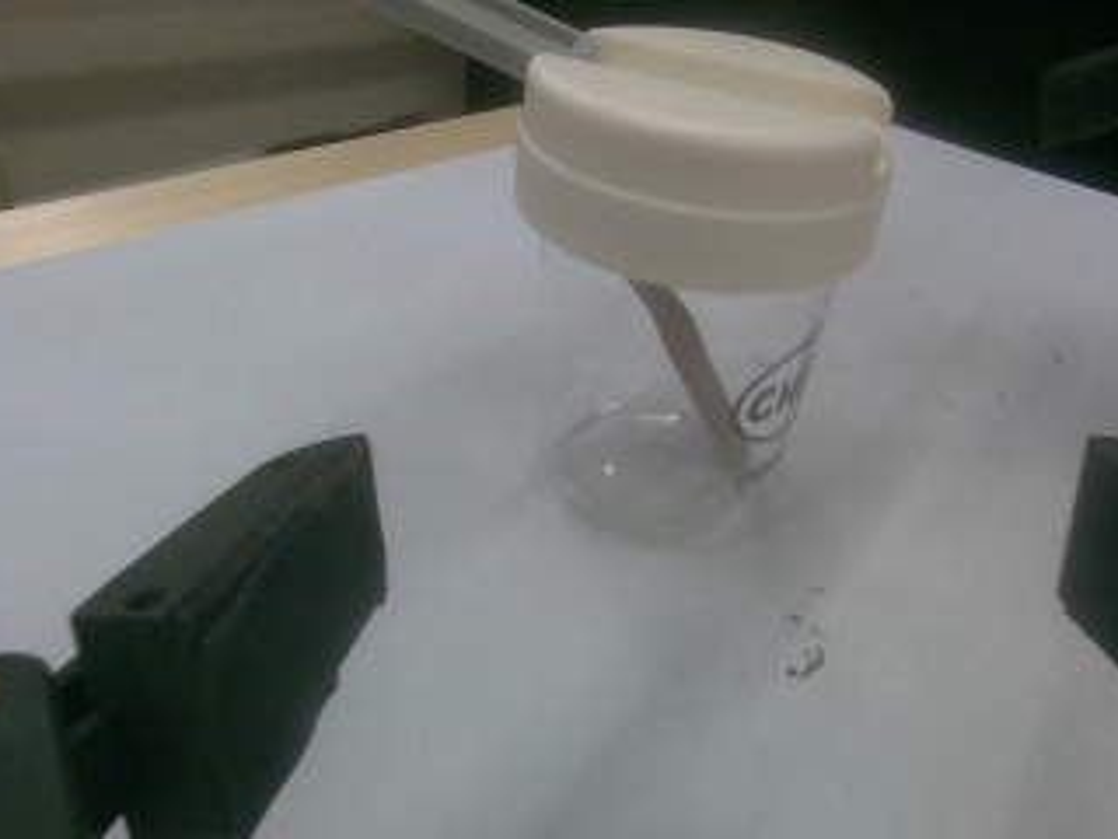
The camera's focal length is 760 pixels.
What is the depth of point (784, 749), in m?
0.167
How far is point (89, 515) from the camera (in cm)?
19.7
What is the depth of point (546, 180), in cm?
14.7
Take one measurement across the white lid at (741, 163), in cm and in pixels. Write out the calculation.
True size ≈ 7.4 cm
Opposite edges: (518, 143), (887, 177)
Apparent size = √((887 − 518)² + (177 − 143)²) = 371 px
